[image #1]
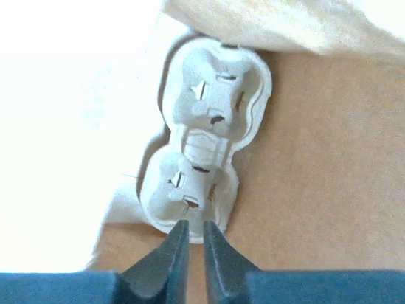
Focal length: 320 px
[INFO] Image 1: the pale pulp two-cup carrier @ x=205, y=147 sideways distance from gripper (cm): right by 0.6
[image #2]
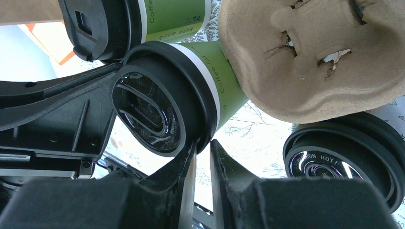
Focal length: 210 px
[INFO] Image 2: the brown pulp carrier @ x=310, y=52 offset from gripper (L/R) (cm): right by 8.0
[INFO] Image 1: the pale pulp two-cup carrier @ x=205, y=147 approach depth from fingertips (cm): 18.6
